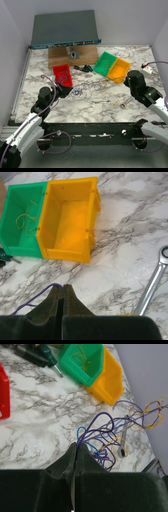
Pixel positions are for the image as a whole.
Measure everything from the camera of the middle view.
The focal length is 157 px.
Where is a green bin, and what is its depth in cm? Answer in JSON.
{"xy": [19, 220], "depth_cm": 45.2}
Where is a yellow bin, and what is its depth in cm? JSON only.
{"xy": [69, 216], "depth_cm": 41.8}
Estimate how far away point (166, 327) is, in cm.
29.9
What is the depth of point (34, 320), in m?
0.069
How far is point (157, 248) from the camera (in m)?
0.332
